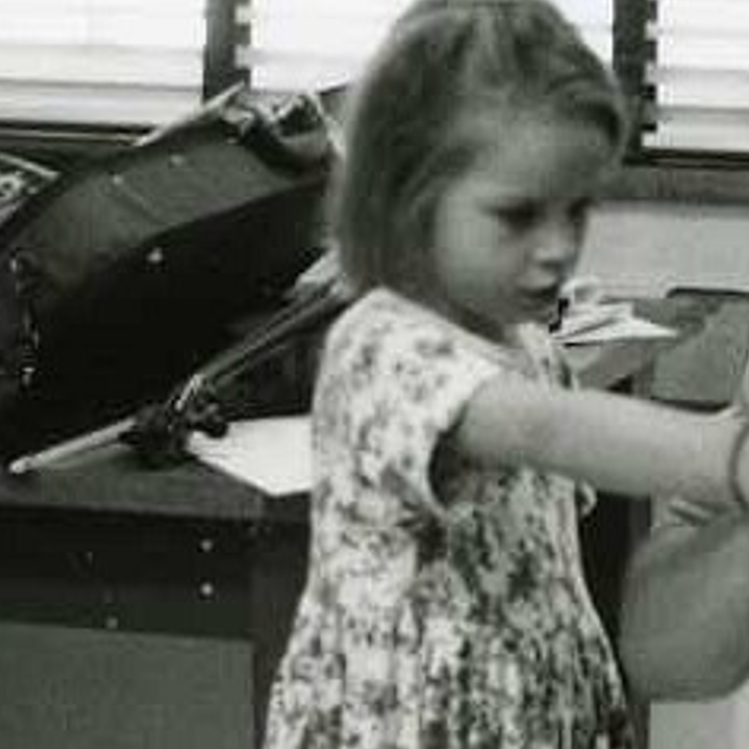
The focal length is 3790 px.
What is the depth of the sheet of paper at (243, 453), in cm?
290.0
